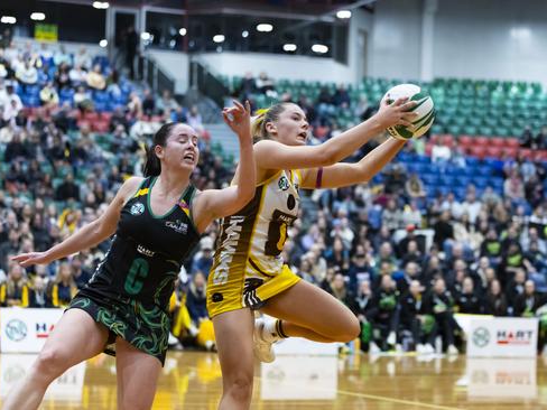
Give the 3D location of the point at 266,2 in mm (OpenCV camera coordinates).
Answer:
(-202, -5620, 30347)

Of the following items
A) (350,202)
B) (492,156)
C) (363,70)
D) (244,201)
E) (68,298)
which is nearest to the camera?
(244,201)

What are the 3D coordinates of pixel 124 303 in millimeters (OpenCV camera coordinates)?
(-768, 507, 5656)

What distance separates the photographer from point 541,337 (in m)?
17.8

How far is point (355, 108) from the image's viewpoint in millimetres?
28107

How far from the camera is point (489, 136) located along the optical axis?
2949cm

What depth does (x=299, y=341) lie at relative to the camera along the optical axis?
1562 cm

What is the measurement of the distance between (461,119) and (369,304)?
1371 cm

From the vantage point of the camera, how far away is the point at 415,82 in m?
32.9

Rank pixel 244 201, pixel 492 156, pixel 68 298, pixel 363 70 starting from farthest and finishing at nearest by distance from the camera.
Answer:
pixel 363 70 > pixel 492 156 > pixel 68 298 > pixel 244 201

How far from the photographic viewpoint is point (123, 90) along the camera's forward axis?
25862 mm

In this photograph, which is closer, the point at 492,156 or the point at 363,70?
the point at 492,156

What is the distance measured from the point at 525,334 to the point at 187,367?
6324mm

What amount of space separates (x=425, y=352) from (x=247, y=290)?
10995mm

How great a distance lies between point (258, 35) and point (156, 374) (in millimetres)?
25886

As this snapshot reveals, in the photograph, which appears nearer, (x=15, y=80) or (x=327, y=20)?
(x=15, y=80)

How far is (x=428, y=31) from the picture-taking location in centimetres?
3386

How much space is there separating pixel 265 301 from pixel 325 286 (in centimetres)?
1067

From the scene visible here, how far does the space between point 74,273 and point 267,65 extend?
15.9 m

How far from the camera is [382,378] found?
1268 centimetres

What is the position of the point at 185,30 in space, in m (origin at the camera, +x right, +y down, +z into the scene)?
(-2.47, -4.90, 30.74)

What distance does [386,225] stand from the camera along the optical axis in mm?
21512

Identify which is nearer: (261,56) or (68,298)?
(68,298)
